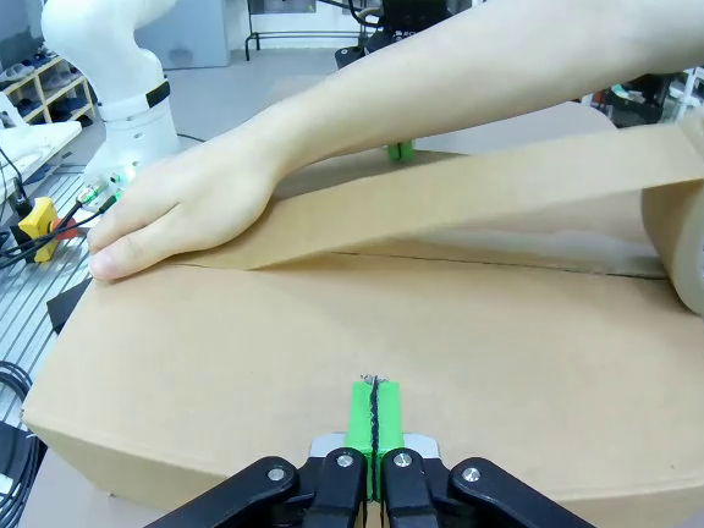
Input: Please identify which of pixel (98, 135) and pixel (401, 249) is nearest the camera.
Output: pixel (401, 249)
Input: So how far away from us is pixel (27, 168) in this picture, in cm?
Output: about 71.0 centimeters
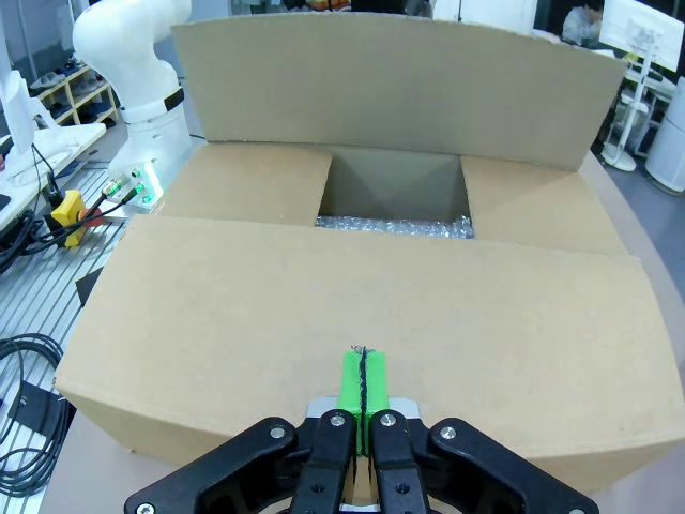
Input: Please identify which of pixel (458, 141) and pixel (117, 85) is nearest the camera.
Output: pixel (458, 141)
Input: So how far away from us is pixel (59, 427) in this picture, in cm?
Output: about 34.7 centimeters
